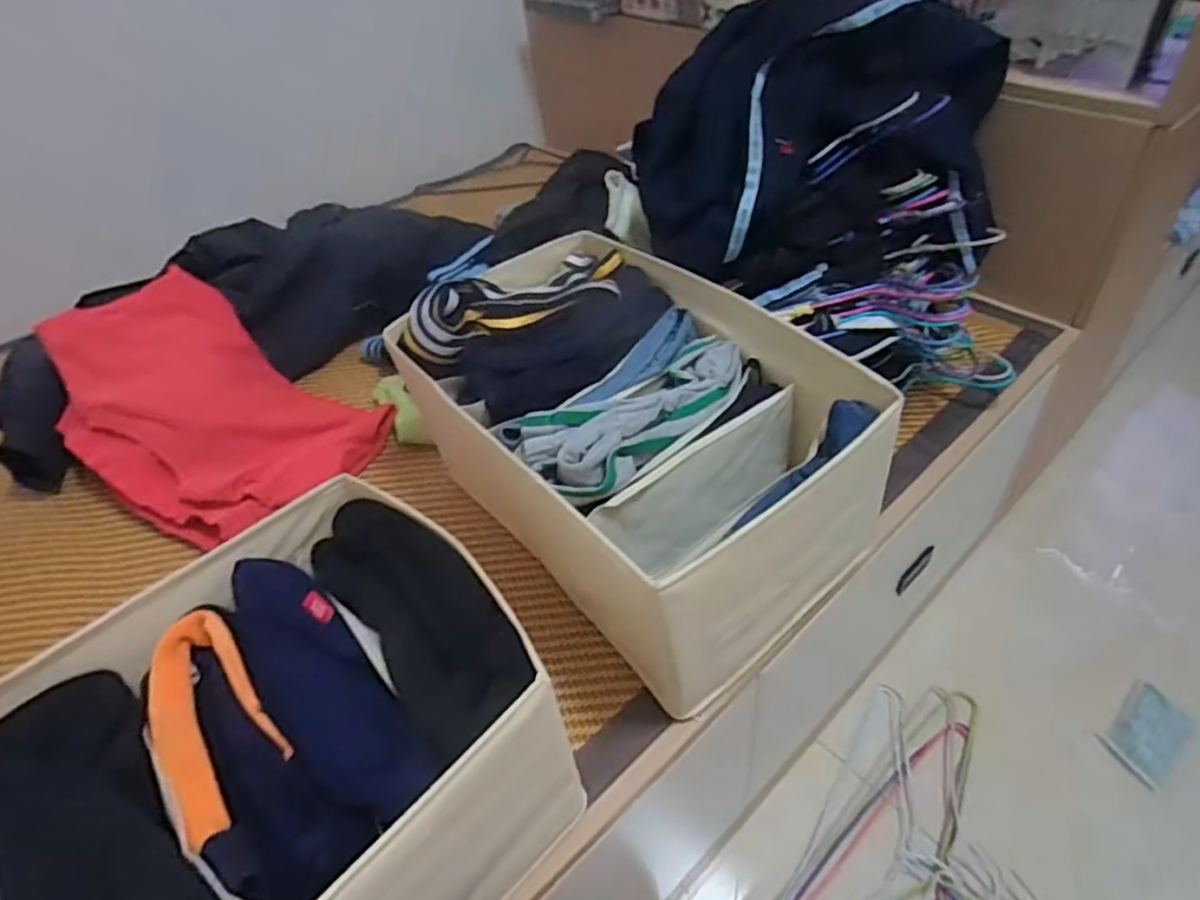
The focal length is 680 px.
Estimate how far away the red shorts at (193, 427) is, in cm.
75.9
